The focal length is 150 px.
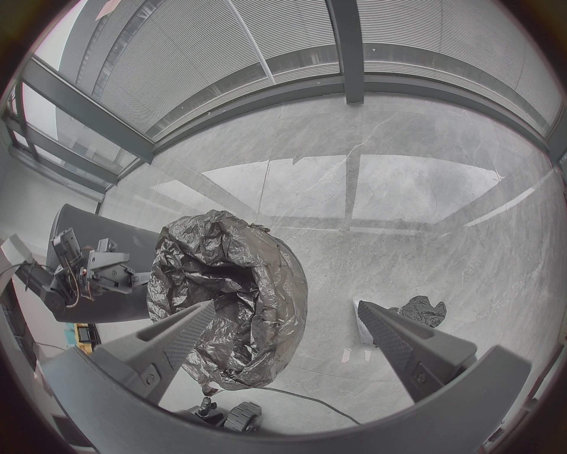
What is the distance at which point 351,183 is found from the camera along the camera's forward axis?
375 millimetres

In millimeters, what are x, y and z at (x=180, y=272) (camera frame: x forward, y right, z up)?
(209, -162, -72)

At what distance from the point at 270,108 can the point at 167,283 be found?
743mm

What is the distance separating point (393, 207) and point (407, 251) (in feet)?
0.369

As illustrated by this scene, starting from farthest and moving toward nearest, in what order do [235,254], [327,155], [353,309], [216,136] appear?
[216,136] > [327,155] > [353,309] > [235,254]

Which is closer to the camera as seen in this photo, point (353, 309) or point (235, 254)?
point (235, 254)

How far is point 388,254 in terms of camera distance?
0.305 metres

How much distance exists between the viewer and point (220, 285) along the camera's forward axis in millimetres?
218

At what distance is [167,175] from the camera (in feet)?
2.466

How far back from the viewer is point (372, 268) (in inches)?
12.26

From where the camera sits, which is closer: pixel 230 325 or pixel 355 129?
pixel 230 325

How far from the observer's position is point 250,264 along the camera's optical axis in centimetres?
14.5

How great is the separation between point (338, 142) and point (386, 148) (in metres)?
0.144

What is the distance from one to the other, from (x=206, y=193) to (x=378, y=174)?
0.598 metres

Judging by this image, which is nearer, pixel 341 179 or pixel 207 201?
pixel 341 179

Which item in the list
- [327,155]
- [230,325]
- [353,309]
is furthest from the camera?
[327,155]

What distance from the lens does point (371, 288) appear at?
30.2 centimetres

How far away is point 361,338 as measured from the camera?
264 mm

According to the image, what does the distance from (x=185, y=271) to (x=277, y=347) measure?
16.9 cm

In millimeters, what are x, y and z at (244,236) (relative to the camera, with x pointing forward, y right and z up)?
(152, -39, -9)

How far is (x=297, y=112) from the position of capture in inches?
20.23

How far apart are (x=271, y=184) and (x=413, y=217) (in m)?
0.401

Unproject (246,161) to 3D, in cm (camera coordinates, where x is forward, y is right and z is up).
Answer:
(52.9, -13.4, 24.3)
